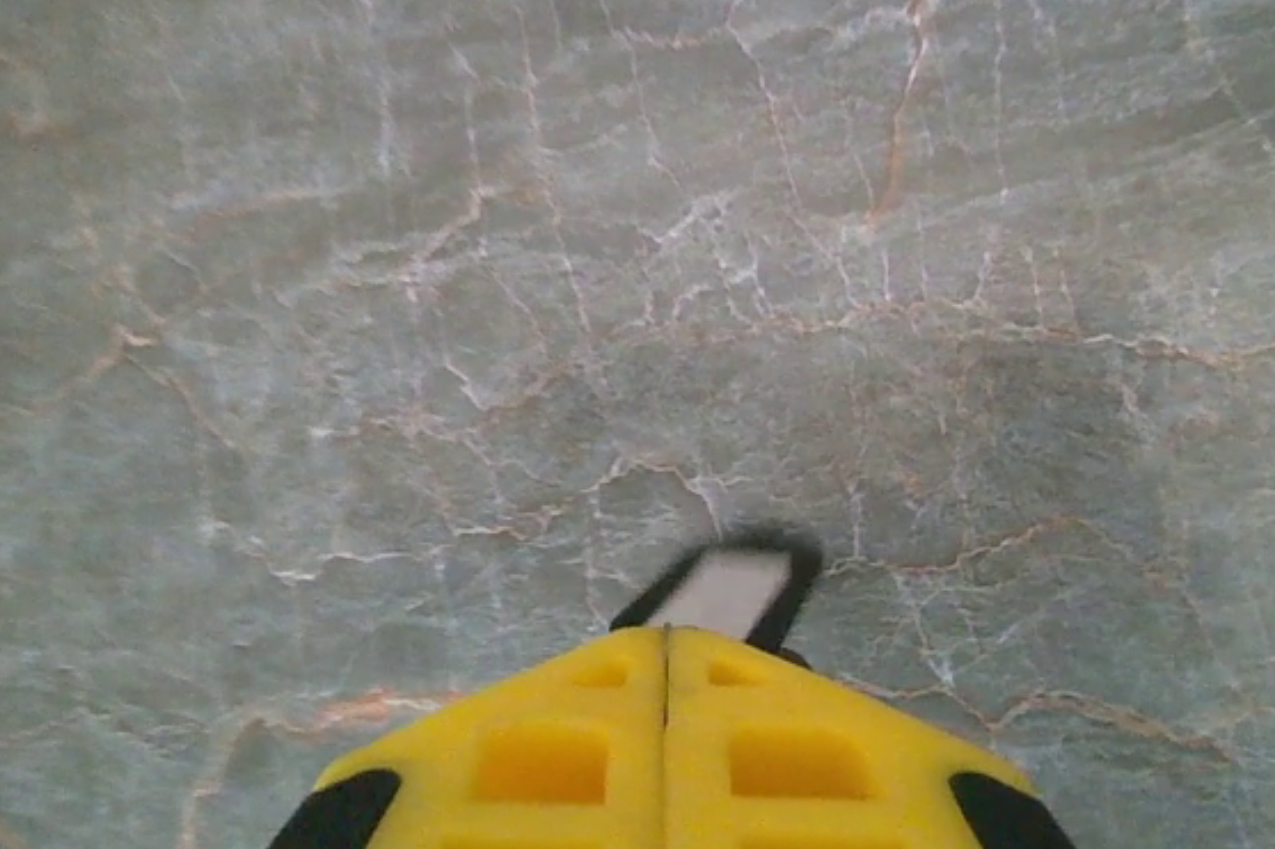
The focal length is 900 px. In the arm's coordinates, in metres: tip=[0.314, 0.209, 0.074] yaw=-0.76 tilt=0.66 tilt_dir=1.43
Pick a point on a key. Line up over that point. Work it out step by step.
Key: pixel (729, 593)
Spot straight below the gripper: (819, 574)
Gap right in the image ≈ -0.013 m
Gap up in the image ≈ -0.003 m
Image right, in the arm's axes = (cos(yaw), sin(yaw)) = (cos(-0.76), sin(-0.76)) = (0.725, -0.689)
Image up, in the arm's axes = (-sin(yaw), cos(yaw)) = (0.689, 0.725)
Move = gap right × image right + gap up × image up = -0.013 × (0.725, -0.689) + (-0.003) × (0.689, 0.725) = (-0.011, 0.007) m
Target = tip + move = (0.314, 0.209) + (-0.011, 0.007) = (0.303, 0.216) m
Length of the move = √((-0.011)² + 0.007²) = 0.013 m
Lined up already (within 0.02 m)? 0.013 < 0.02, so yes
